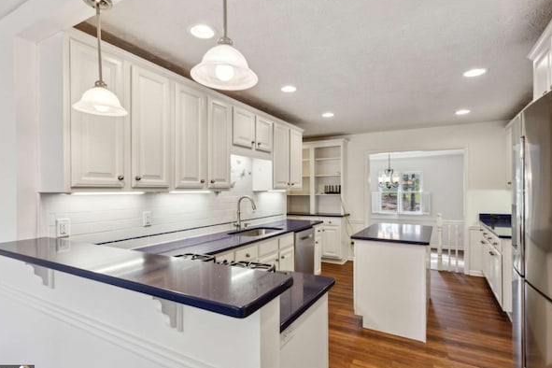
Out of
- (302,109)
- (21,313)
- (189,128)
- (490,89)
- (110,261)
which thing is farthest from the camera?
(302,109)

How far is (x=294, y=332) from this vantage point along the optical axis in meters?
1.26

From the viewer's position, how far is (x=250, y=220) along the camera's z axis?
4.06 metres

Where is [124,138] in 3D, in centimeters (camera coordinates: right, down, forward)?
(-109, -33, 207)

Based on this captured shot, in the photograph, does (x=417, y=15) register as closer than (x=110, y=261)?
No

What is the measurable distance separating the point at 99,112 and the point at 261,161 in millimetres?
2630

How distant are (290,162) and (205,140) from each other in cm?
190

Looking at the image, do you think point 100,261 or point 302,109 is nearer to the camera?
point 100,261

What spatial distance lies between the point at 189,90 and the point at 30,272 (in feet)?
5.83

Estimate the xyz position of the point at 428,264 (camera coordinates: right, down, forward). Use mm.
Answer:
(1578, 838, 3013)

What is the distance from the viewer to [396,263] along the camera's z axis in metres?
2.84

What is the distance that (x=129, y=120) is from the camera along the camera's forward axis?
2.11 m

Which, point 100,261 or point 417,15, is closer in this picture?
point 100,261

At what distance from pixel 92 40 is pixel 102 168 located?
0.83m

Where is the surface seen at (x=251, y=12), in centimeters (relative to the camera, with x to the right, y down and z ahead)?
(-15, -106, 180)

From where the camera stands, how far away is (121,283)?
0.99 meters

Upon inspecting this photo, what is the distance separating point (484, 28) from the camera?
1979 mm

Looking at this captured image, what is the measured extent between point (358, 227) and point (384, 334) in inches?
117

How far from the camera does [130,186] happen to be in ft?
6.97

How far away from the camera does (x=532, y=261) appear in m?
1.62

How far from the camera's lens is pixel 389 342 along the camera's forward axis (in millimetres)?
2712

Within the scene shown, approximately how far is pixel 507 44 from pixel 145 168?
2.90 meters

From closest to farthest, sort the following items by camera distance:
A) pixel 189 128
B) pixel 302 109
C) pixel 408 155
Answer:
1. pixel 189 128
2. pixel 302 109
3. pixel 408 155
